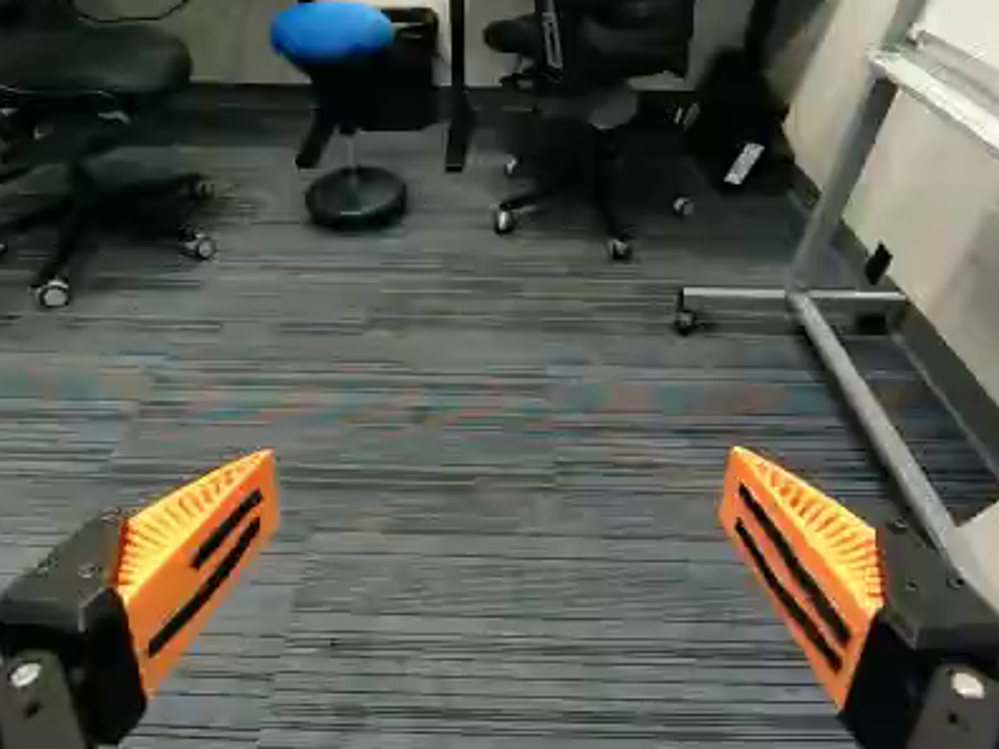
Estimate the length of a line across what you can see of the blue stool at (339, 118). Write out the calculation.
Physical span ≈ 59.5 cm
Endpoints: (330, 4), (348, 227)
Span in the image = √((348 - 330)² + (227 - 4)²) = 224 px
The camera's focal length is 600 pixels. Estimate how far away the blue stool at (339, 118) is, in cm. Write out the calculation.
Distance = focal length × physical span / span in the image = 600 × 59.5 / 224 = 159.4 cm
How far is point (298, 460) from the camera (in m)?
1.218
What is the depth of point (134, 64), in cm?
144.4
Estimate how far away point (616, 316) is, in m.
1.566
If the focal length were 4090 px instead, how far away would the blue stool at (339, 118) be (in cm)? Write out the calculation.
Distance = focal length × physical span / span in the image = 4090 × 59.5 / 224 = 1086.4 cm
